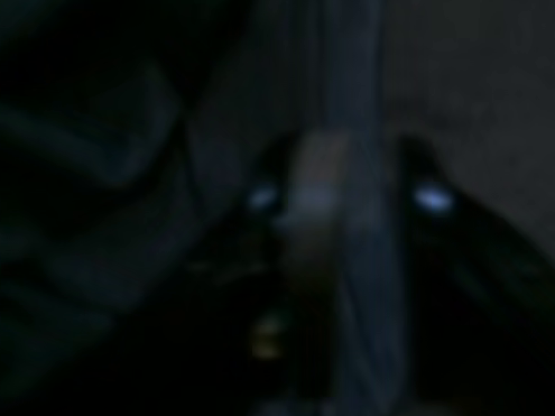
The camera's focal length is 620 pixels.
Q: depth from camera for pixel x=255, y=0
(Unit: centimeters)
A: 16.7 centimeters
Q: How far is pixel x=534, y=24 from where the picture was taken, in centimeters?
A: 16.8 centimeters
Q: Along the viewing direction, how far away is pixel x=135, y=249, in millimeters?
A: 174 millimeters
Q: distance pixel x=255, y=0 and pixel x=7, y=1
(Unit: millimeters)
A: 61 millimeters
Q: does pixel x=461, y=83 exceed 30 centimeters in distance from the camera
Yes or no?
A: no
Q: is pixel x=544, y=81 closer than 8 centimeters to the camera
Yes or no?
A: no
